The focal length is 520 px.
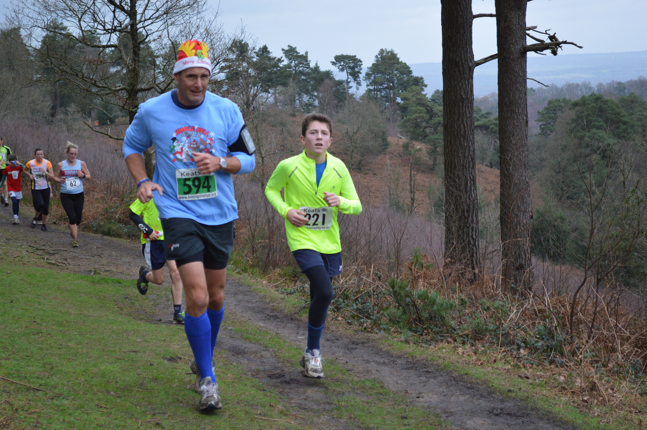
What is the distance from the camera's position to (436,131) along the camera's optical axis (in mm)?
55000

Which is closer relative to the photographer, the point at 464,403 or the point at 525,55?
the point at 464,403

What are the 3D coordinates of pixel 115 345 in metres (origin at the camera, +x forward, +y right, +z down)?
(4.56, -1.82, 1.14)

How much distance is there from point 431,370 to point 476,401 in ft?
2.71

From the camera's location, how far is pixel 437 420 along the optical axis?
12.5 feet

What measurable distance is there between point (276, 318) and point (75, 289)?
9.40ft

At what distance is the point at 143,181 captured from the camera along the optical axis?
10.8ft

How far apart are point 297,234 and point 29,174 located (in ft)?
36.2

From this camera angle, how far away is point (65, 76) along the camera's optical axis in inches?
570

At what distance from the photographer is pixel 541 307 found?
634cm

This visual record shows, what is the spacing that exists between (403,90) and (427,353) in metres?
71.5

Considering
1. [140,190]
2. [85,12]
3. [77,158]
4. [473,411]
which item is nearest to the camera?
[140,190]

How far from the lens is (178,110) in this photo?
3338 millimetres

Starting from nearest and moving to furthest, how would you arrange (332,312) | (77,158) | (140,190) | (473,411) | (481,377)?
(140,190) < (473,411) < (481,377) < (332,312) < (77,158)

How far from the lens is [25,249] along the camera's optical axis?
9.74 meters

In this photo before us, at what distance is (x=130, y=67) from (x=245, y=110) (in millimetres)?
6295

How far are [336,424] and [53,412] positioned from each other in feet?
5.64

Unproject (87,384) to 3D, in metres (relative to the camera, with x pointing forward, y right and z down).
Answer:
(3.34, -1.51, 1.09)

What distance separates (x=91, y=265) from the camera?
9.99 m

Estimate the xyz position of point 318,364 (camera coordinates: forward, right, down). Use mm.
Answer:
(4504, -45, 1289)

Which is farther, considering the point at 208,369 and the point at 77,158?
the point at 77,158

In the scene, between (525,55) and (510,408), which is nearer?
(510,408)

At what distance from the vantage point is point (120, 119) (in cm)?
3241
